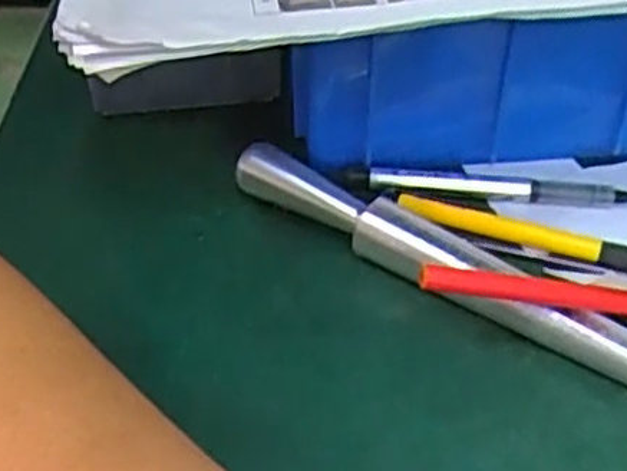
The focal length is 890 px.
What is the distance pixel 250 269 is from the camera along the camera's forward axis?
342mm

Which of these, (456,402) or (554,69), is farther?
(554,69)

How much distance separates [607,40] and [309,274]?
0.144 metres

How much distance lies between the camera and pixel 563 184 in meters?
0.368

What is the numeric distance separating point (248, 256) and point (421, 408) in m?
0.093

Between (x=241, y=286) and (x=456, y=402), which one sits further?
(x=241, y=286)

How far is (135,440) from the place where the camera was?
0.700ft

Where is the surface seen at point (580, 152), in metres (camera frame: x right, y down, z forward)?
(0.117, -0.036, 0.388)

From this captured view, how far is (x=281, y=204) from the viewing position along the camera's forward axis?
1.189 ft

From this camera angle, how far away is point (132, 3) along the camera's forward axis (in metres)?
0.332

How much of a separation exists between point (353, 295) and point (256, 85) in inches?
4.70

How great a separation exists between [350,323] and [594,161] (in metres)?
0.140

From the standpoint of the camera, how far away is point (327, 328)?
0.322 m

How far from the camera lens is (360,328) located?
0.321m

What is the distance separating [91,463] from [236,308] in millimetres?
127

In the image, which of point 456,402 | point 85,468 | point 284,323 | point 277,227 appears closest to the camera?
point 85,468

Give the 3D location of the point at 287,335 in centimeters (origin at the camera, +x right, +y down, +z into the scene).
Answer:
(-0.9, 3.6, 32.1)

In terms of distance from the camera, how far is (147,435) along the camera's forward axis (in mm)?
217

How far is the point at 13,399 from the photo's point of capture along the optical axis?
0.219m

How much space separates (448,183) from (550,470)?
134 mm

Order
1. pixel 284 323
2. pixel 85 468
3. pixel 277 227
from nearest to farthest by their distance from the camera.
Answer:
pixel 85 468
pixel 284 323
pixel 277 227

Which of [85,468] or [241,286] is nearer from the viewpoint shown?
[85,468]

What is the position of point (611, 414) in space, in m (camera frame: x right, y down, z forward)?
(0.099, 0.059, 0.294)
